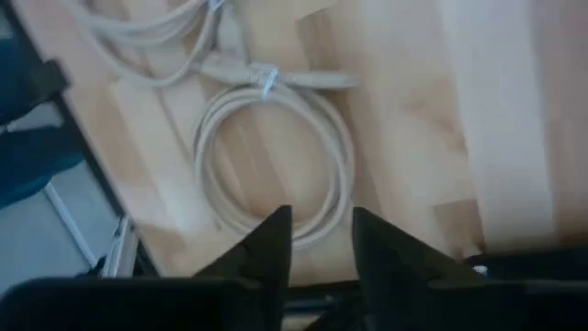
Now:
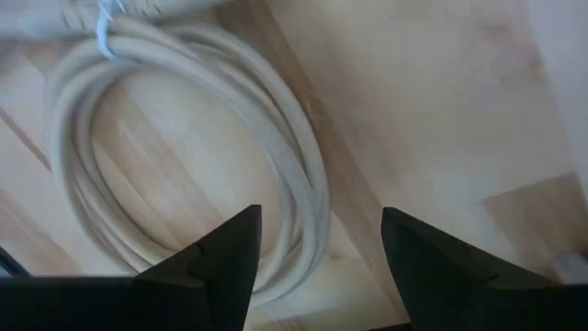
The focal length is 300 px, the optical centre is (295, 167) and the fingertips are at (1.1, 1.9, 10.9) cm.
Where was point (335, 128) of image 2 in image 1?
[365, 158]
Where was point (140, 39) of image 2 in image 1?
[280, 93]
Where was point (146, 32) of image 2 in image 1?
[287, 92]
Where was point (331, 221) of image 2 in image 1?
[349, 204]
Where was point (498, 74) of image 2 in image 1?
[442, 148]
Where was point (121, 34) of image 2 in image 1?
[274, 90]
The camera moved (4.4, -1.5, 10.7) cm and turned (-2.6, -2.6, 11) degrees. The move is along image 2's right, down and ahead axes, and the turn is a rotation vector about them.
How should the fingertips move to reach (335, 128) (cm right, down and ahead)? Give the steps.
Same point in image 1: (365, 158)
Lens distortion: small
With the camera's turn undone = (365, 158) rotated by (2.6, 2.6, -11) degrees = (375, 130)
Shift in x = 375 - 335 = 40 px
Pixels from centre = 375 - 295 = 80 px
Depth = (focal length · move right - pixels from centre · move ahead) / shift = (300 · 4.4 - 80 · 10.7) / 40 = (1320 - 856) / 40 = 464 / 40 = 11.6 cm
Right of the camera = (x - centre x) · depth / focal length = (335 - 295) · 11.6 / 300 = 1.5 cm
Down from the camera = (y - centre y) · depth / focal length = (128 - 167) · 11.6 / 300 = -1.5 cm
From the fingertips = (right, down, depth) - fingertips = (1.5, -1.5, 11.6) - (1.1, 1.9, 10.9) = (0.4, -3.4, 0.7) cm
Would closing now pinch that exact spot? no
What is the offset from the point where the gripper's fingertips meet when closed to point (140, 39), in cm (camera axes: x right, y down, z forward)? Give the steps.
Same point in image 1: (280, 93)
Lens distortion: small
With the camera's turn undone = (280, 93) rotated by (2.6, 2.6, -11) degrees = (278, 82)
Shift in x = 278 - 140 = 138 px
Pixels from centre = 278 - 295 = -17 px
Depth = (focal length · move right - pixels from centre · move ahead) / shift = (300 · 4.4 - (-17) · 10.7) / 138 = (1320 - (-181.9)) / 138 = 1501.9 / 138 = 10.9 cm
Right of the camera = (x - centre x) · depth / focal length = (140 - 295) · 10.9 / 300 = -5.6 cm
Down from the camera = (y - centre y) · depth / focal length = (39 - 167) · 10.9 / 300 = -4.7 cm
From the fingertips = (right, down, depth) - fingertips = (-5.6, -4.7, 10.9) - (1.1, 1.9, 10.9) = (-6.7, -6.6, 0.0) cm
Would closing now pinch that exact spot? no
